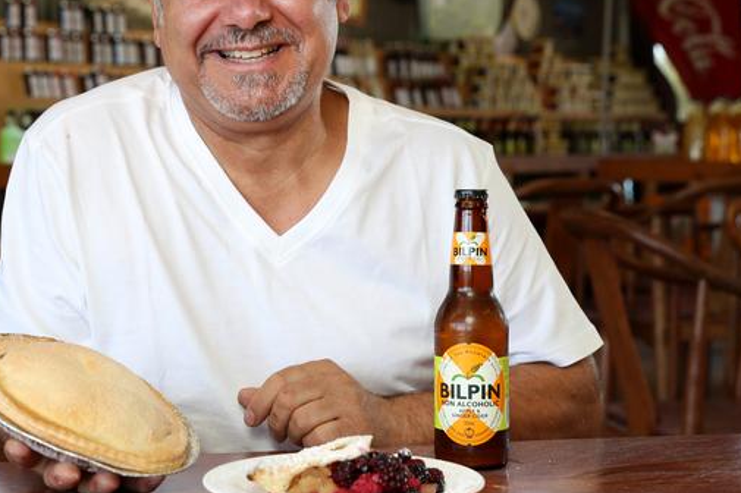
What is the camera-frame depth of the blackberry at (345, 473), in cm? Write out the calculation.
Edge pixels: (330, 471), (360, 471)
Physical size across the line of sight ≈ 2.6 cm
Size in the image = 360 - 330 = 30 px
Focal length ≈ 1320 px
Depth = focal length * physical size / size in the image = 1320 * 2.6 / 30 = 114.4 cm
